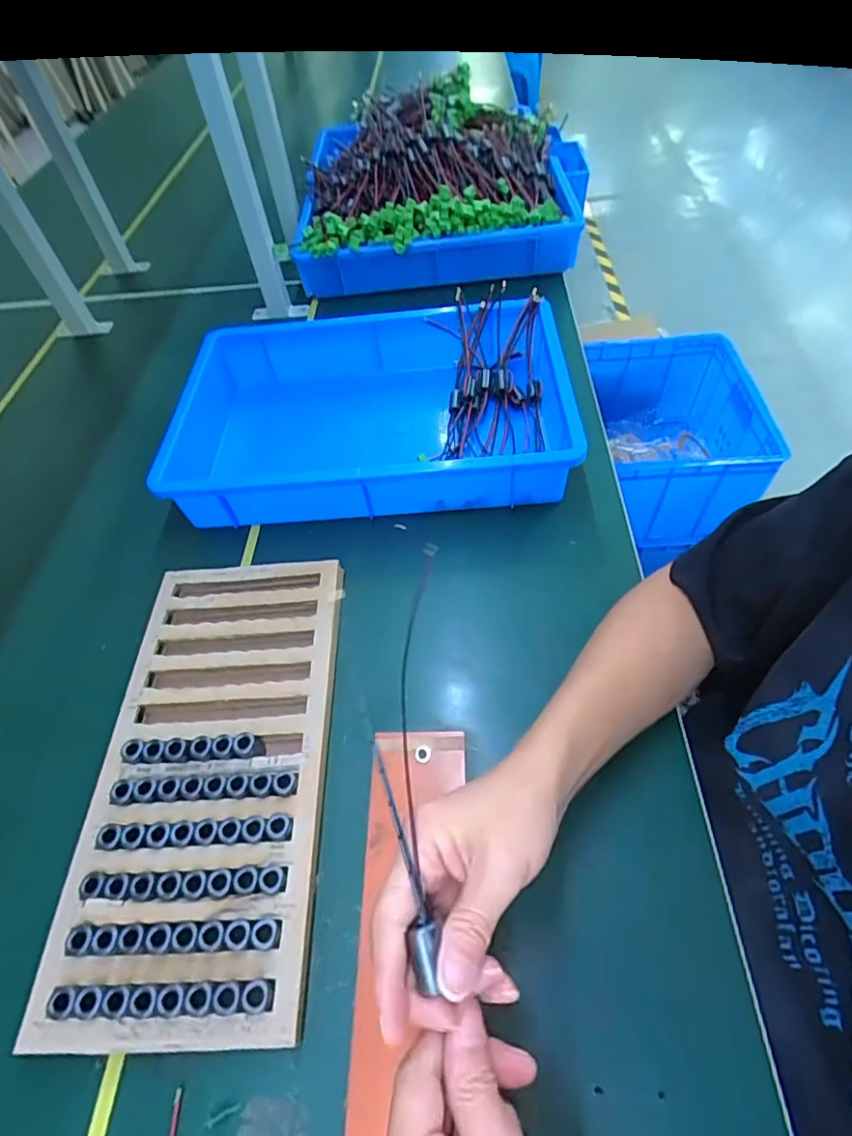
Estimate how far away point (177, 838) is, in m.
0.426
